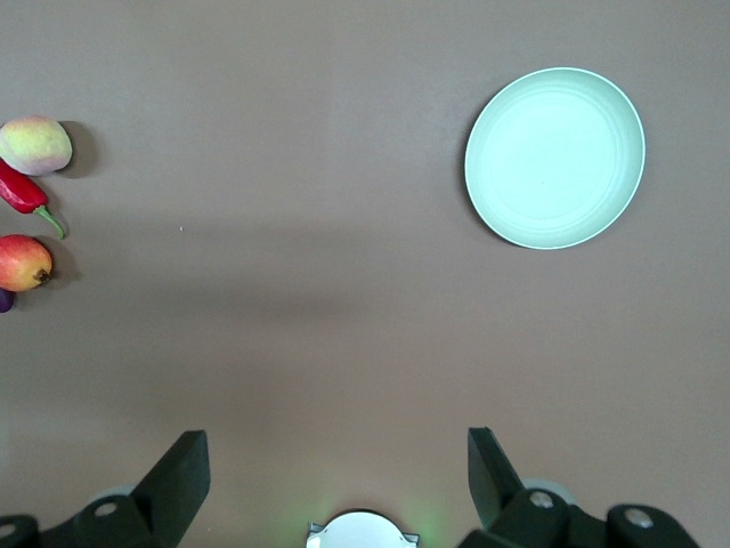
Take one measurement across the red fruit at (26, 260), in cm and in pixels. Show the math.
Physical span ≈ 7.6 cm
Opposite edges: (26, 236), (26, 290)
Apparent span = 290 - 236 = 54 px
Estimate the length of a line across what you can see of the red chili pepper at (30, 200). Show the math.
Physical span ≈ 4.1 cm
Opposite edges: (21, 212), (40, 188)
Apparent span = √((40 - 21)² + (212 - 188)²) = 31 px
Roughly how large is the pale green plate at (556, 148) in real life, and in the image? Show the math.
Physical span ≈ 22.7 cm
Opposite edges: (555, 69), (555, 248)
Apparent span = 248 - 69 = 179 px
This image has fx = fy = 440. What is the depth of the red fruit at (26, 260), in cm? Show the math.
Distance from the camera = focal length · physical span / apparent span = 440 · 7.6 / 54 = 61.9 cm
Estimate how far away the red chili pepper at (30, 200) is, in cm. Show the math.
Distance from the camera = focal length · physical span / apparent span = 440 · 4.1 / 31 = 58.2 cm
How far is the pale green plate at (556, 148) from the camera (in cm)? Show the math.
Distance from the camera = focal length · physical span / apparent span = 440 · 22.7 / 179 = 55.8 cm
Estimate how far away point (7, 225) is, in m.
0.648
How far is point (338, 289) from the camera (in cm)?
64.2
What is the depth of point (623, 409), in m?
0.657
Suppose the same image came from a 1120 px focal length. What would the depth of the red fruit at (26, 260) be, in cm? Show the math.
Distance from the camera = focal length · physical span / apparent span = 1120 · 7.6 / 54 = 157.6 cm
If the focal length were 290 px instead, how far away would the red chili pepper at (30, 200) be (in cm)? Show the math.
Distance from the camera = focal length · physical span / apparent span = 290 · 4.1 / 31 = 38.4 cm
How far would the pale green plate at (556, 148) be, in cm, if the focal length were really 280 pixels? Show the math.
Distance from the camera = focal length · physical span / apparent span = 280 · 22.7 / 179 = 35.5 cm
